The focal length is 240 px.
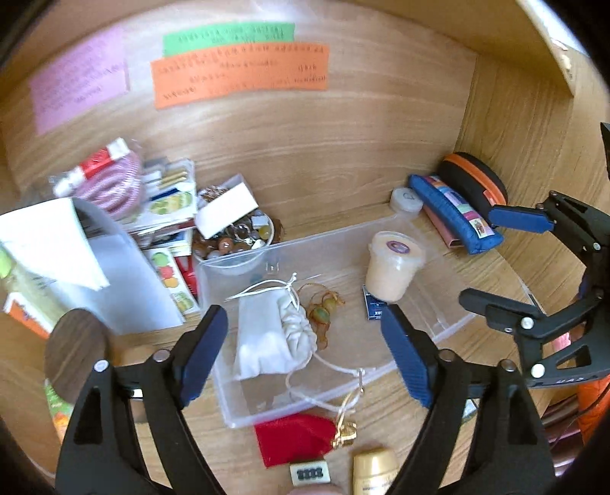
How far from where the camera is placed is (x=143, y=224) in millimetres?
169

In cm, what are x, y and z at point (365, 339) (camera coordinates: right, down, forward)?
(6.9, 10.4, 24.5)

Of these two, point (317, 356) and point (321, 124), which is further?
point (321, 124)

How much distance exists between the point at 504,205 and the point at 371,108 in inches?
9.27

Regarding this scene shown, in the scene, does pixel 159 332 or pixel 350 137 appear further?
pixel 350 137

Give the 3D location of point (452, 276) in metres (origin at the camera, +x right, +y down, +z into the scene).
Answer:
(0.228, 0.045, 0.312)

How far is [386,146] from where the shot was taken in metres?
0.344

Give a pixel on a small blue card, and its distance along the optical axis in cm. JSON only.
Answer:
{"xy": [373, 305], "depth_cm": 26.4}

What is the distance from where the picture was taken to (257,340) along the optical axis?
190 millimetres

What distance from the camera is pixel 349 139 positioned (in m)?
0.314

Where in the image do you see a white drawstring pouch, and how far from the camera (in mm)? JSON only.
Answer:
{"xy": [271, 334], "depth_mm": 193}

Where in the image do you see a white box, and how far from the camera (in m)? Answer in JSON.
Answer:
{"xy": [227, 211], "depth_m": 0.240}

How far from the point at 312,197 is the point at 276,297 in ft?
0.614

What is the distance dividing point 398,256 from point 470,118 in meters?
0.359

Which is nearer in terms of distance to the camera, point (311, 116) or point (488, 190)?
point (311, 116)

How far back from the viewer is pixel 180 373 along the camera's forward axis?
0.208 ft

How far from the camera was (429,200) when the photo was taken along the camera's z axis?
37.1cm

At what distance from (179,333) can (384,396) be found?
0.241m

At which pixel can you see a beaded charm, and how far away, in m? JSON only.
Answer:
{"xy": [320, 316], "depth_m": 0.247}

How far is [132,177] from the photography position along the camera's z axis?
0.161 meters

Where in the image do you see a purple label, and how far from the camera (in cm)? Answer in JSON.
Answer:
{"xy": [398, 247], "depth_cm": 24.6}

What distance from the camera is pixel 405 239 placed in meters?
0.260

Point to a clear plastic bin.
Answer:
[244,400]
